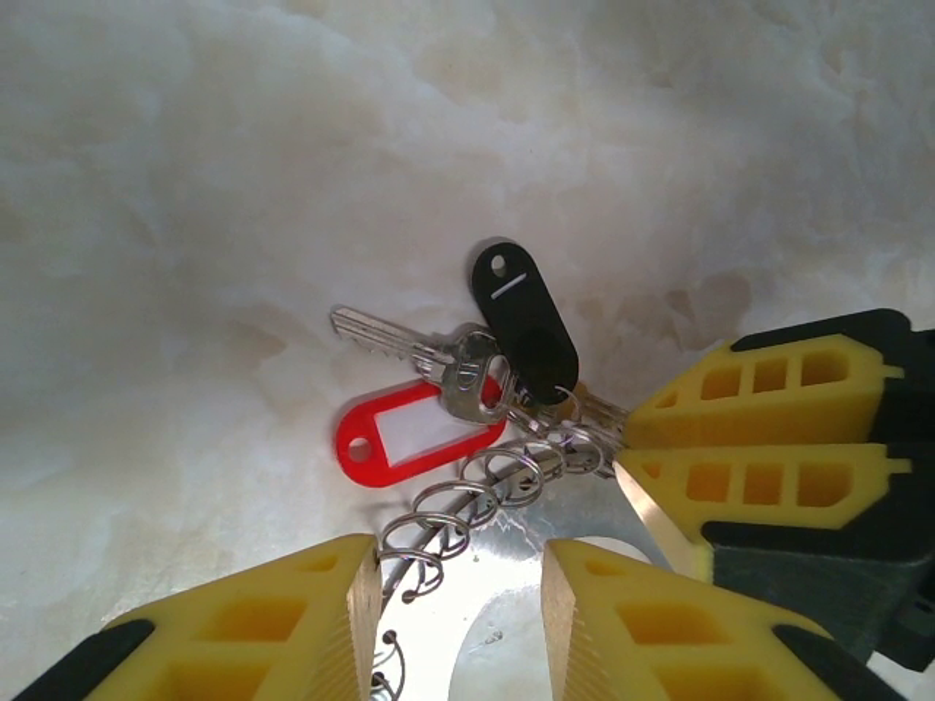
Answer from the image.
how long is the black tag seen at <507, 288> actually, not in the image
Report lengths in mm.
The estimate for the length of the black tag seen at <507, 288> is 49mm.
